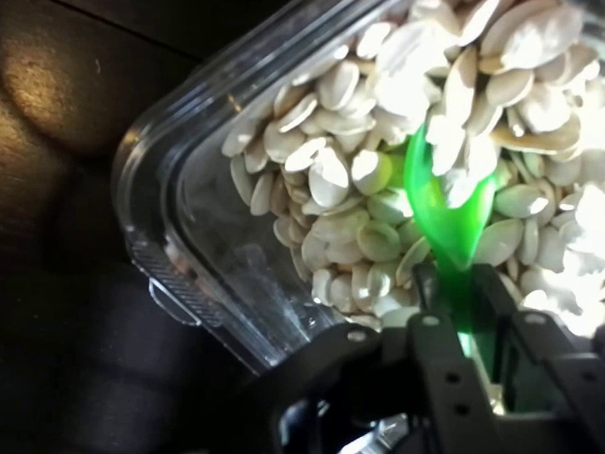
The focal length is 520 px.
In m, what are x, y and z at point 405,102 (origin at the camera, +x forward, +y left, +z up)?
(0.135, -0.027, 0.033)

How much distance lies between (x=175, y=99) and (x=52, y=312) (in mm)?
142

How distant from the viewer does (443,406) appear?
0.087 m

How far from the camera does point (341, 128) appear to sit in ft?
0.471

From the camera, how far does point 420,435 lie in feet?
0.290

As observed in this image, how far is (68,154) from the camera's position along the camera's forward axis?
7.68 inches

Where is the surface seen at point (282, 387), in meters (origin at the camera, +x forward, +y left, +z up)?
(0.102, 0.004, -0.031)

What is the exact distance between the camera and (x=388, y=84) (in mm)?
134

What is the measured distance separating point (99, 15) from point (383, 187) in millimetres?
105

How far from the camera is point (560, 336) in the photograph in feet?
0.377

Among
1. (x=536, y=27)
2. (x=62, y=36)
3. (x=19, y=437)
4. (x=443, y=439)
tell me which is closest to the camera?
(x=443, y=439)

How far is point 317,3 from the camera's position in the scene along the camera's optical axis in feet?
0.375

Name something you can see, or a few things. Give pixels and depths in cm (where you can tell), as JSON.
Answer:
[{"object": "clear tub", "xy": [143, 185]}, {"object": "green spoon", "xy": [449, 227], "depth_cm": 15.0}]

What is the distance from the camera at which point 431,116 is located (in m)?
0.138

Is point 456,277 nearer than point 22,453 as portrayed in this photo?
Yes

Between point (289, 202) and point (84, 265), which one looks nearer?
point (289, 202)

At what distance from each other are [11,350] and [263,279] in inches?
5.27

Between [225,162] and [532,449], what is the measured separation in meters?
0.117
